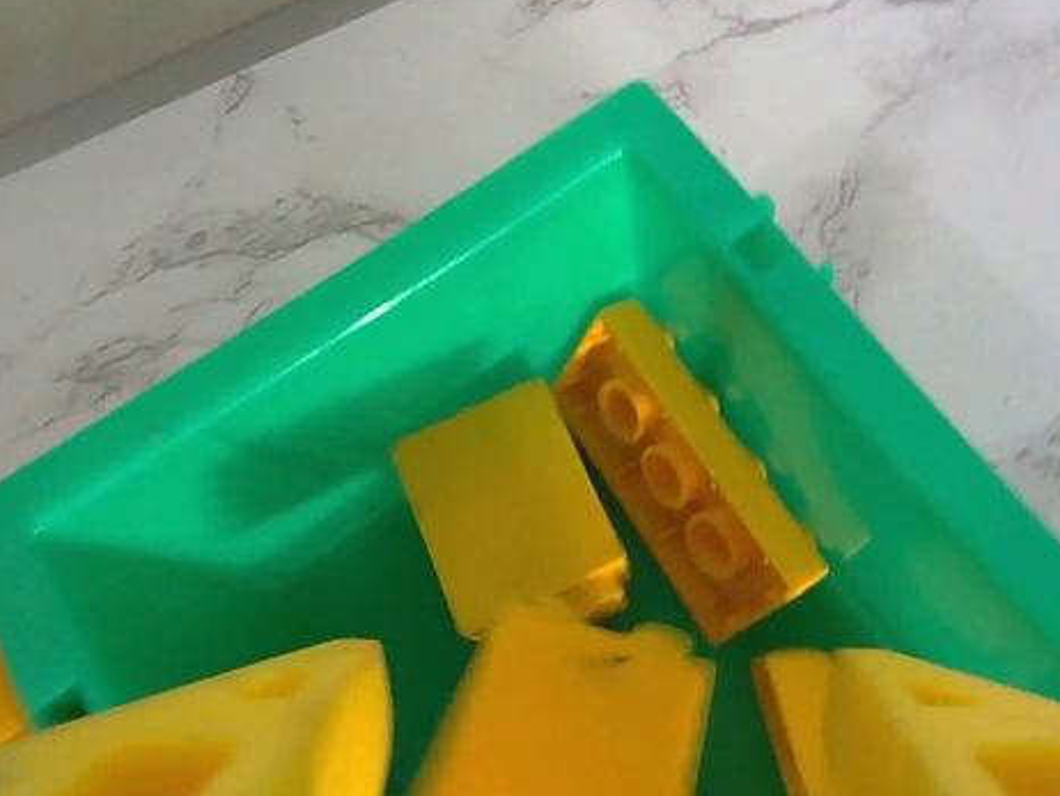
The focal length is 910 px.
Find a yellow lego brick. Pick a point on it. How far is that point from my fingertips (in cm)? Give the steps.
Where the fingertips would meet: pixel (608, 693), depth: about 9.3 cm
Yellow lego brick: pixel (737, 556), depth: about 16.9 cm
Ahead = object depth - fingertip depth = 16.9 - 9.3 = 7.6 cm
Right of the fingertips: about 2.5 cm
Down from the fingertips: about 0.4 cm
Distance = sqrt(ahead^2 + right^2 + down^2) = sqrt(7.6^2 + 2.5^2 + 0.4^2) = 8.0 cm
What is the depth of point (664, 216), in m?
0.141
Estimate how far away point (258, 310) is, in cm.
22.1
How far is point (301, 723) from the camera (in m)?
0.072
